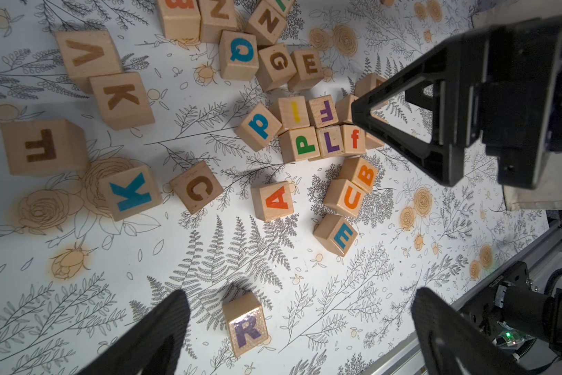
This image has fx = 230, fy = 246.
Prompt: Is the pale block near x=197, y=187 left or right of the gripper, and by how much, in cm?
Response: Estimate: 7.9 cm to the left.

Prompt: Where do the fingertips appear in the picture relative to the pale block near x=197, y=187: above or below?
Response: The fingertips appear below the pale block near x=197, y=187 in the picture.

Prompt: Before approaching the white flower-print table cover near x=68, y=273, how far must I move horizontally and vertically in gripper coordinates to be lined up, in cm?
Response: You'd move 16.6 cm to the left and 5.2 cm down.

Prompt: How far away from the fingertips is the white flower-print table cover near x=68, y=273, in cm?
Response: About 18.2 cm.

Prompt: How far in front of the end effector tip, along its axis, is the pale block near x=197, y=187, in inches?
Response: 3.7 in ahead.

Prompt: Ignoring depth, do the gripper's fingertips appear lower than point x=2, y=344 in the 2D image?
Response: No.

